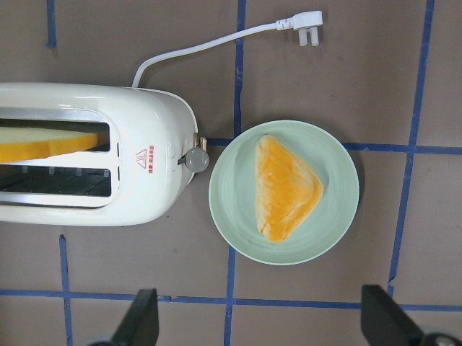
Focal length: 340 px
### Between the toaster and the image centre, which has the smaller pixel x-coordinate, the centre or the object?
The object

### If a gripper meant to grasp the rightmost of the pastry or the toaster in the image slipped onto the other one, which did it end up grasping?
The toaster

